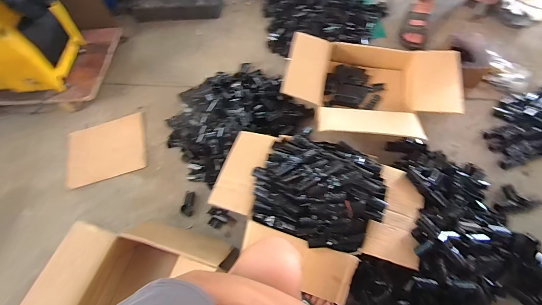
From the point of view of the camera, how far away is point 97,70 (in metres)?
1.180

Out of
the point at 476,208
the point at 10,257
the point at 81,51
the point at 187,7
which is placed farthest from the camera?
the point at 187,7

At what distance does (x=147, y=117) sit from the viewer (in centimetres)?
110.4

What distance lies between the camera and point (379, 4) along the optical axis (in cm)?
134.1

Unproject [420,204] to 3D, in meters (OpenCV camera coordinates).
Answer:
(0.413, 0.144, 0.755)

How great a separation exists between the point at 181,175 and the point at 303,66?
574 mm

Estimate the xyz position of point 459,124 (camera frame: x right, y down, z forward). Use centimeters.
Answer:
(71.5, -10.6, 103.5)

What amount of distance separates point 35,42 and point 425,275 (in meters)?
1.451

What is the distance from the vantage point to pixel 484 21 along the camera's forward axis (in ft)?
4.038

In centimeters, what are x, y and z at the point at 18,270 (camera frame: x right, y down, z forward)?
(-83.2, 39.1, 90.2)

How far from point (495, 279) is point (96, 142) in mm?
1330

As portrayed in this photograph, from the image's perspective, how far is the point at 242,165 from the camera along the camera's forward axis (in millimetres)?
828

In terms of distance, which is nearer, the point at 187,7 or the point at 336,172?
the point at 336,172

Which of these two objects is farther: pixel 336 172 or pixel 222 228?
pixel 222 228

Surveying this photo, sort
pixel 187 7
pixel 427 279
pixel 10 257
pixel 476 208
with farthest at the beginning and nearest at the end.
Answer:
pixel 187 7 → pixel 10 257 → pixel 476 208 → pixel 427 279

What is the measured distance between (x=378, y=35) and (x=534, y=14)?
67.1 cm

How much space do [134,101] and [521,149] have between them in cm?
148.5

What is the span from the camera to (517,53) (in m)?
1.182

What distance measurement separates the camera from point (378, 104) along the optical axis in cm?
103.7

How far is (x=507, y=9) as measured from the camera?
47.60 inches

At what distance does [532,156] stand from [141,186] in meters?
1.324

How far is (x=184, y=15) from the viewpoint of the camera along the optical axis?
1399 millimetres

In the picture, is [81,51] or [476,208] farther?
[81,51]
